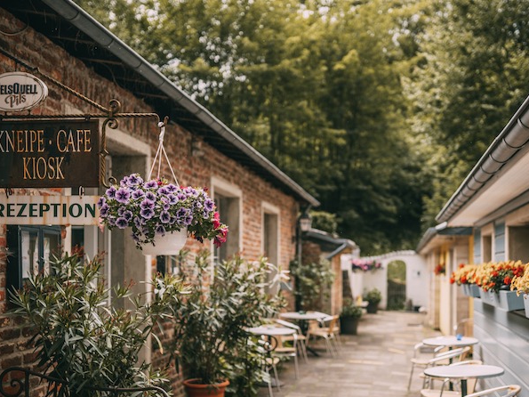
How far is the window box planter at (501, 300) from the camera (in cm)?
470.7
